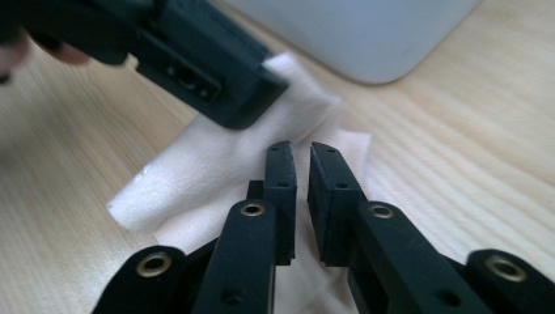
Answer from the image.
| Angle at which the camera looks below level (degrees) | 62 |
